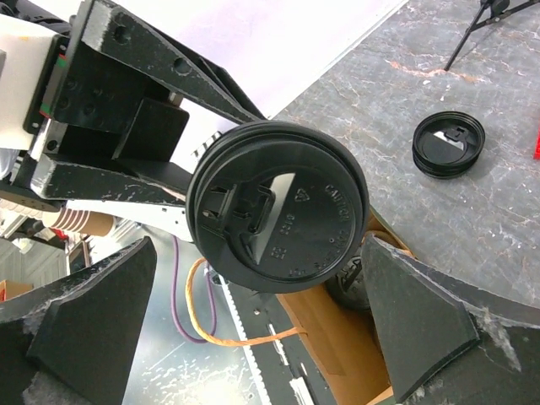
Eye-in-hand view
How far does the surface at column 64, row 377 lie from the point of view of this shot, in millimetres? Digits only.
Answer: 80
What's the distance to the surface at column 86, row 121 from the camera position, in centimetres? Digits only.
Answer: 18.3
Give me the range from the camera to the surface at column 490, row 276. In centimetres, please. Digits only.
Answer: 48.0
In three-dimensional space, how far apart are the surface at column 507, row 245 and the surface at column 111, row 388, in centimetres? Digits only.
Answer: 51.9
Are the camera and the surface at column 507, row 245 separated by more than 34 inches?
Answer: No.
